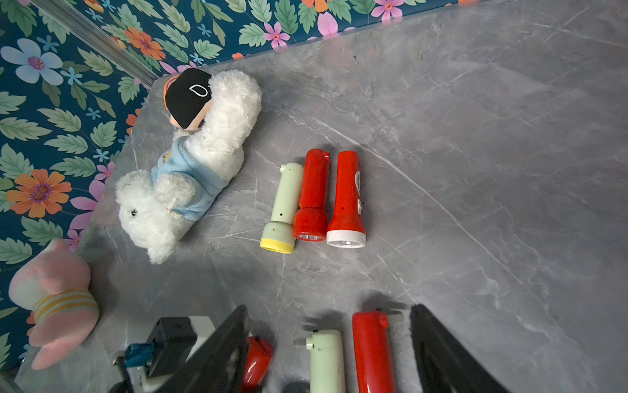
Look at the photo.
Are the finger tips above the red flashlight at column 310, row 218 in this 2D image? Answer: no
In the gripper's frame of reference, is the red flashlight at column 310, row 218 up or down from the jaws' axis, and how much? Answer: down by 6.6 centimeters
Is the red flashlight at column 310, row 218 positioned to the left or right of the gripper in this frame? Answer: left
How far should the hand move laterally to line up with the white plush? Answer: left by 25.5 centimeters
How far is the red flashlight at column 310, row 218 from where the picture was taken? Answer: 28.1 centimeters
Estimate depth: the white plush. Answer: 32.8 centimeters
